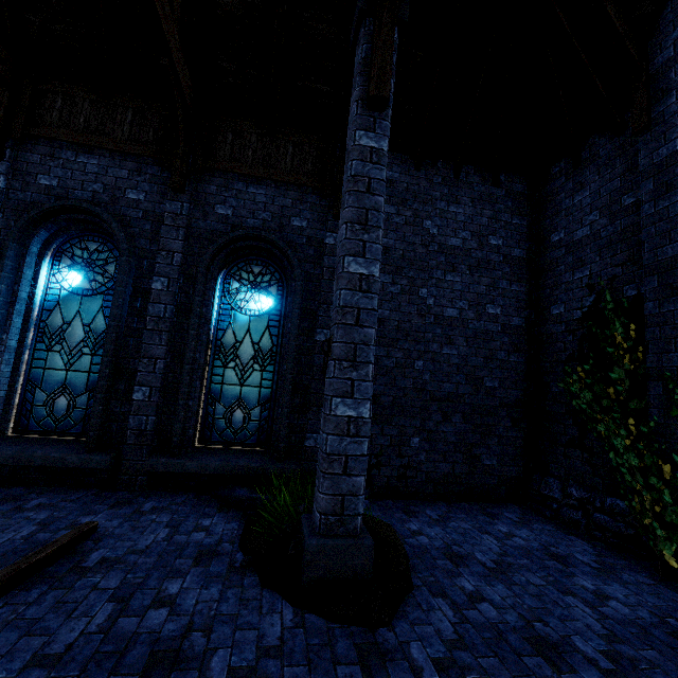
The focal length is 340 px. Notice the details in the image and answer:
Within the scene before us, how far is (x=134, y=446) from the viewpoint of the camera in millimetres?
5656

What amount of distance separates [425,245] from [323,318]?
272cm

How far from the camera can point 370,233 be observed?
3.92m

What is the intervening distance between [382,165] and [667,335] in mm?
4390

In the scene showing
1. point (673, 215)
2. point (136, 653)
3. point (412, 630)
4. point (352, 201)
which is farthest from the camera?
point (673, 215)

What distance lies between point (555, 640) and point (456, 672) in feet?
3.65

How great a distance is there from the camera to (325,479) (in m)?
3.51

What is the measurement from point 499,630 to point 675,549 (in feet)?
9.77

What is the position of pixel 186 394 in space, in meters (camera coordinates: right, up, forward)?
(-2.59, -0.95, 5.79)

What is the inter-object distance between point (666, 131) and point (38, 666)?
346 inches

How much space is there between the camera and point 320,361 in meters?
6.38

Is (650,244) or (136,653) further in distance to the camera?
(650,244)

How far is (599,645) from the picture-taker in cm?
292

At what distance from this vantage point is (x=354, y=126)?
4.09 metres

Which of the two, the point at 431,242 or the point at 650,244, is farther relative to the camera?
the point at 431,242

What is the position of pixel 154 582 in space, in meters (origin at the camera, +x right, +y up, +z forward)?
(-1.77, -2.33, 3.24)

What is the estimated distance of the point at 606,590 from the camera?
3828mm

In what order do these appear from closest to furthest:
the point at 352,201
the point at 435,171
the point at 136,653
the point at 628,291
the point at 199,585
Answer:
1. the point at 136,653
2. the point at 199,585
3. the point at 352,201
4. the point at 628,291
5. the point at 435,171

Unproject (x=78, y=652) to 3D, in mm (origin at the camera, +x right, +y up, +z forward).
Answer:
(-1828, -2200, 2383)

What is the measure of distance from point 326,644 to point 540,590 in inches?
101

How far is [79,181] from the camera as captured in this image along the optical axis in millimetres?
6074

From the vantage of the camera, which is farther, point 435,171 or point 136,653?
point 435,171

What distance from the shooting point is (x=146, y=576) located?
3.32 m
